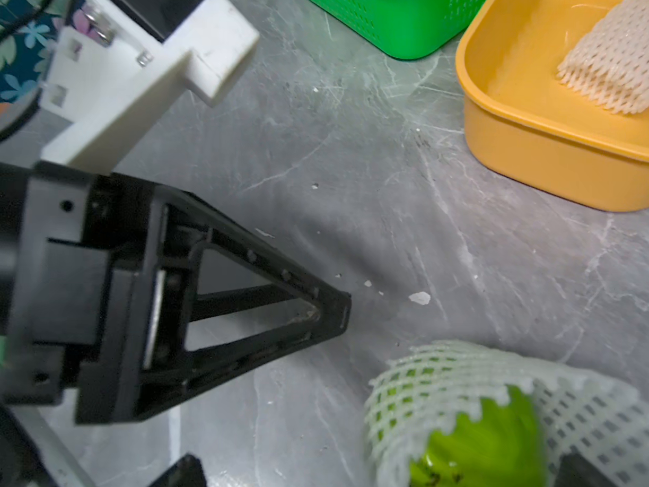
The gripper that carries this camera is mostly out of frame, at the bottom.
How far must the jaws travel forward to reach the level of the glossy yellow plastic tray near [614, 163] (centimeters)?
around 13.7 centimeters
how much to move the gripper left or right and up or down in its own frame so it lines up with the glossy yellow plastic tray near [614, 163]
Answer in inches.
5.2 inches right, then 2.0 inches up
